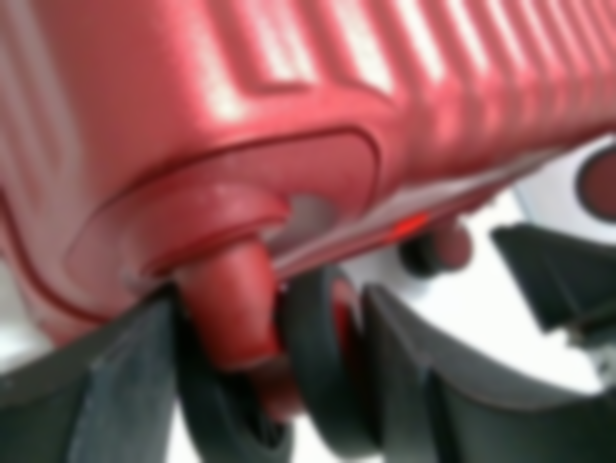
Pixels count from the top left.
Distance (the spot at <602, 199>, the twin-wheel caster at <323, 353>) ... 12.5 inches
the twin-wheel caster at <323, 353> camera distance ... 5.3 inches
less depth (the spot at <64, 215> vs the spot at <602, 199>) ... the spot at <64, 215>
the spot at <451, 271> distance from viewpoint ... 19.0 inches
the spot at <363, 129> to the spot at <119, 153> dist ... 3.0 inches
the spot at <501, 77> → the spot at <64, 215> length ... 7.4 inches
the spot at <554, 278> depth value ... 13.4 inches
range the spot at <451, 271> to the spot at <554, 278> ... 5.8 inches
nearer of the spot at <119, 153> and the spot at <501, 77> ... the spot at <119, 153>
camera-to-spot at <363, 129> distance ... 6.5 inches
